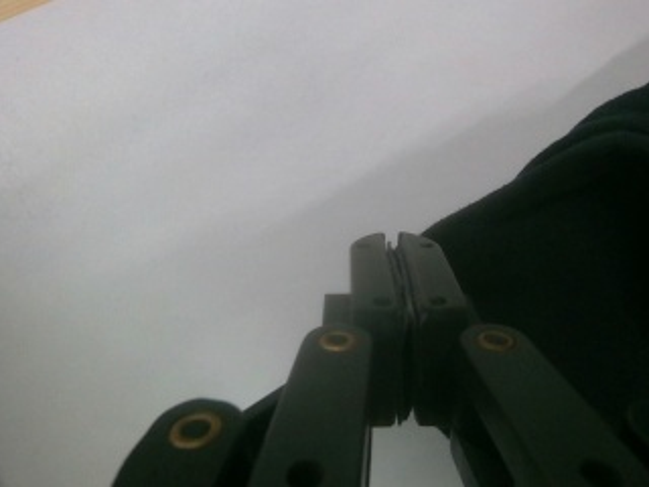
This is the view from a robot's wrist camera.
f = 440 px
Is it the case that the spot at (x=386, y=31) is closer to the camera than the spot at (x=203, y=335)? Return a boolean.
False

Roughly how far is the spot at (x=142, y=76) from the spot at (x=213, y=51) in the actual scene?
35 millimeters

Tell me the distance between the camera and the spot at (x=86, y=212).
189 millimeters

